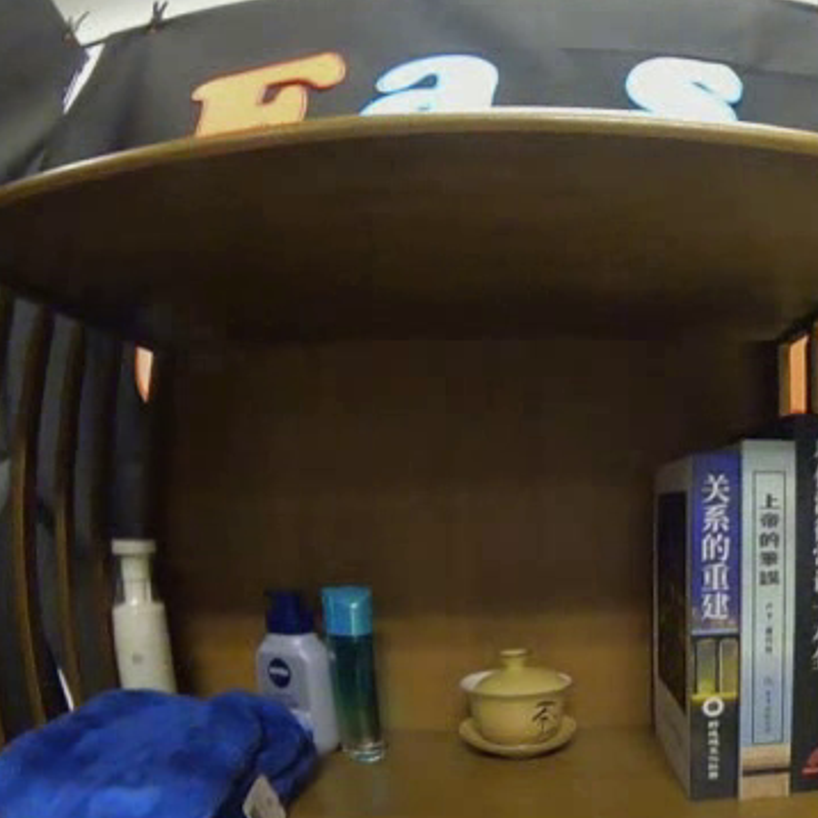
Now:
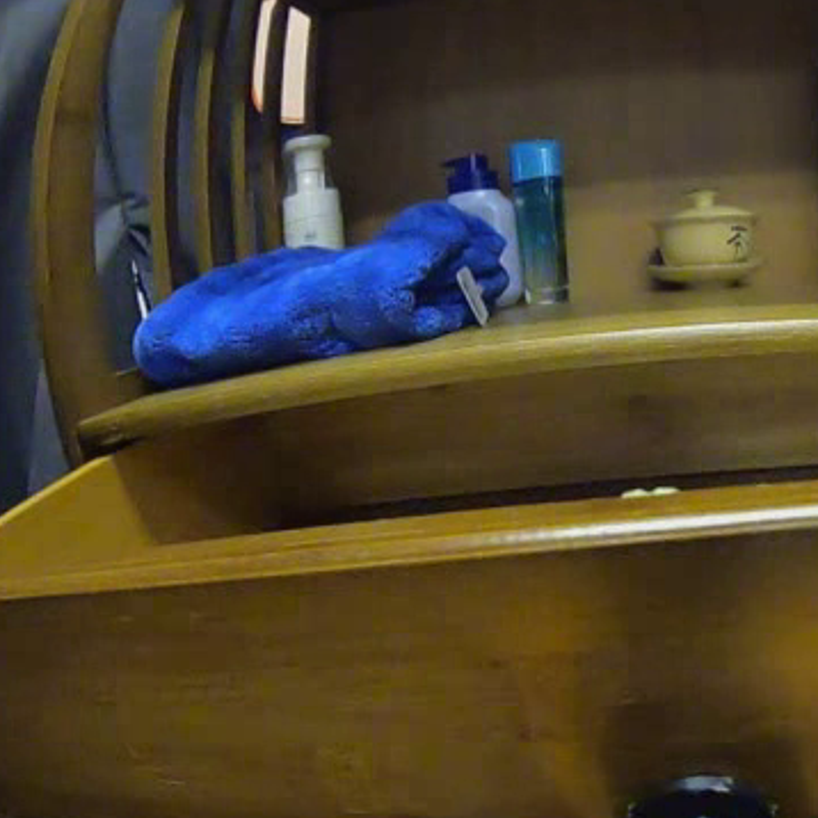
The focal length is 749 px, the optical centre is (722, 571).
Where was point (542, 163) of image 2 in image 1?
[354, 620]
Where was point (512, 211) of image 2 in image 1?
[327, 663]
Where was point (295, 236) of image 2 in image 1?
[125, 659]
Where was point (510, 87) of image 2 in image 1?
[340, 483]
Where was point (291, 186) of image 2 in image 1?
[120, 595]
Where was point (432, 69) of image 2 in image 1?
[269, 453]
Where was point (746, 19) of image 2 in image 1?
[580, 420]
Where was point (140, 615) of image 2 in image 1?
moved
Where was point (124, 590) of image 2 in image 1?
moved
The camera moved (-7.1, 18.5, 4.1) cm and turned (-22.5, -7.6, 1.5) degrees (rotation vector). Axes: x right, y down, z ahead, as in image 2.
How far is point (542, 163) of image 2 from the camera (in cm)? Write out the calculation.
Match in image 1: (354, 620)
Lens distortion: too large to triangulate
Depth by eye ~ 46.3 cm
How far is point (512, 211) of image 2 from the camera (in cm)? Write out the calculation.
Match in image 1: (327, 663)
Lens distortion: too large to triangulate
Depth by eye ~ 49.0 cm
